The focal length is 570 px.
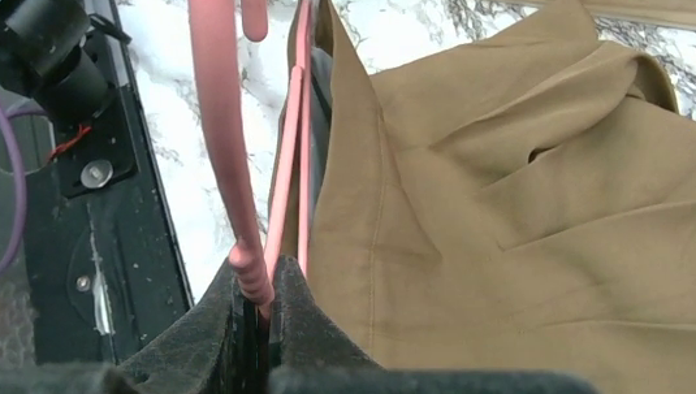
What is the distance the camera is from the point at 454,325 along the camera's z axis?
335 mm

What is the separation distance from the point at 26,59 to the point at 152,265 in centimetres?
18.6

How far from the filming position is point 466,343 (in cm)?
33.0

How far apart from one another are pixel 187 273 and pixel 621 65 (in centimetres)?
32.6

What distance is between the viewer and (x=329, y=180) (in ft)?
0.96

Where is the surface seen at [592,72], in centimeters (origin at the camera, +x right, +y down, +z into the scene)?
(14.6, -7.5, 35.6)

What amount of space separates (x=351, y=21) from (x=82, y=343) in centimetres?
36.3

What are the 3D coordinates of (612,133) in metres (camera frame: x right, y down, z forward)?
(0.161, -0.039, 0.365)

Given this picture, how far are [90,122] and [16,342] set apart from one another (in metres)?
0.20

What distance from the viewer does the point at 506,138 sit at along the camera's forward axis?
1.185ft

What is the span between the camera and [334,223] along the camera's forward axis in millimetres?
293

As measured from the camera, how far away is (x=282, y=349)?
0.275 feet

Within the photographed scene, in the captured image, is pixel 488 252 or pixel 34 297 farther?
pixel 34 297

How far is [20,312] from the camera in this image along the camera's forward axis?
0.43m

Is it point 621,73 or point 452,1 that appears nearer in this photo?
point 621,73

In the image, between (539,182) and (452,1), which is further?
(452,1)

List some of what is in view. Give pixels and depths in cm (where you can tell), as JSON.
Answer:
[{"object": "skirt", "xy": [566, 256], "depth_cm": 33.3}, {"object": "pink hanger", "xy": [221, 74]}]

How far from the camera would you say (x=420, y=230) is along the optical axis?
1.128 ft
